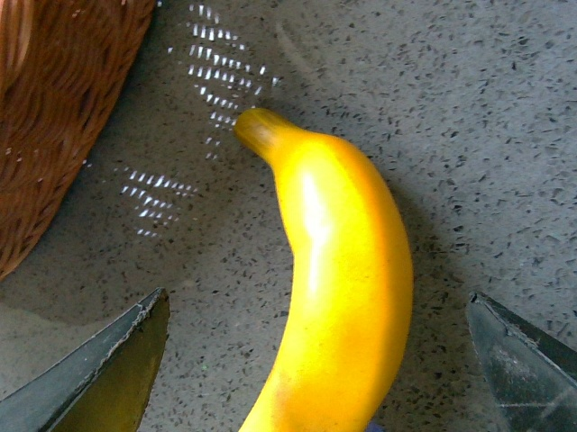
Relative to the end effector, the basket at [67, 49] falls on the left.
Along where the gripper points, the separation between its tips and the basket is 0.067 meters.
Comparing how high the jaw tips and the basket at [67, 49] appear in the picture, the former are lower.
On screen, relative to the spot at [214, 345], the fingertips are higher.
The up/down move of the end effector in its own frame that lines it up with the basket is 0.059 meters up.
